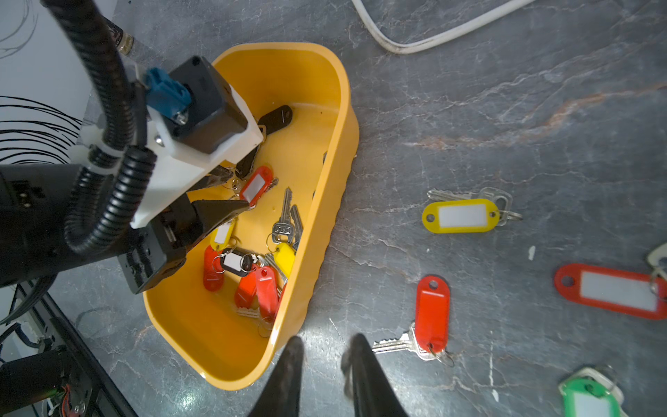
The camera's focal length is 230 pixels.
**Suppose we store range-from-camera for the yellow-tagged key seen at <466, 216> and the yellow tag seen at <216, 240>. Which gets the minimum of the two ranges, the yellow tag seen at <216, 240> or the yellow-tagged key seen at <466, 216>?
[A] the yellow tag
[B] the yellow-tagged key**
[B] the yellow-tagged key

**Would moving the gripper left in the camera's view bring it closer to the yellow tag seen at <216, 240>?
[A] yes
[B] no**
[A] yes

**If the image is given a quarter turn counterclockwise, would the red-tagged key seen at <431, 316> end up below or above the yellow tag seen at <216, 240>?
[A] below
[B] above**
[B] above

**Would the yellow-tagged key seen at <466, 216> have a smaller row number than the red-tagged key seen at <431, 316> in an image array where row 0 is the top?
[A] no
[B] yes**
[B] yes

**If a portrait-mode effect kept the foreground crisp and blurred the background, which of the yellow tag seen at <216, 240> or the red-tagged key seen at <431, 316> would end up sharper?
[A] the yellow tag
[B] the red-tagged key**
[B] the red-tagged key

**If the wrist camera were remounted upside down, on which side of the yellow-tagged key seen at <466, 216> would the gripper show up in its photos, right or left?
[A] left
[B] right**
[B] right

